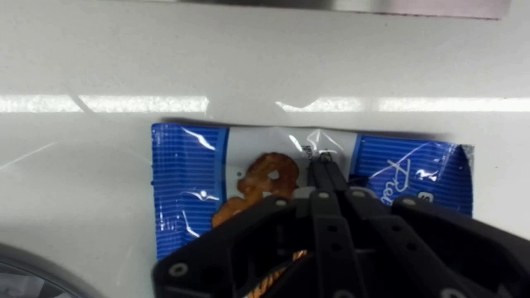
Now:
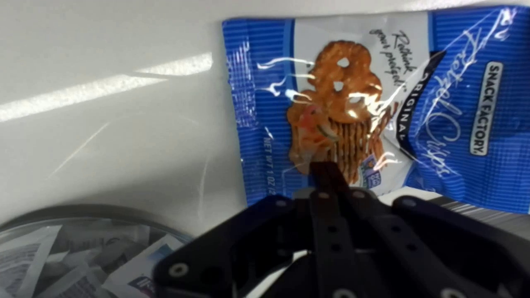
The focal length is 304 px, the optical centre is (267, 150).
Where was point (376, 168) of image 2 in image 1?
hidden
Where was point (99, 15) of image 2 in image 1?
[56, 30]
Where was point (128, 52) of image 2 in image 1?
[78, 76]
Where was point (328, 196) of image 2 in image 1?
on the gripper
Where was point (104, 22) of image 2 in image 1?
[59, 39]
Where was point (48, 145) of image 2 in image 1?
out of view
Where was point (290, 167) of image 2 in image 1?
hidden
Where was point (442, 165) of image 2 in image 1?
hidden
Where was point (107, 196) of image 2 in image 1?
[4, 232]
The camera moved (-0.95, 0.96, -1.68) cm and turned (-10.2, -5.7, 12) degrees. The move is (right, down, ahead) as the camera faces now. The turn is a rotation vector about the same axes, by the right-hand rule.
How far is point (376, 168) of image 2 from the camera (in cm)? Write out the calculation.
In image 1: hidden, so can't triangulate
Estimated depth ≈ 19.0 cm
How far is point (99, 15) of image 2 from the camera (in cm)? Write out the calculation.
In image 1: (56, 30)
Lens distortion: small
With the camera's turn undone = (56, 30) rotated by (10.2, 5.7, -12) degrees = (59, 19)
Parallax in x = 59 - 99 = -40 px
Pixels from centre = 59 - 267 = -208 px
Depth = (focal length × move right - pixels from centre × move ahead) / parallax = (304 × (-0.95) - (-208) × (-1.68)) / (-40) = (-288.8 - 349.44) / (-40) = -638.24 / (-40) = 16.0 cm
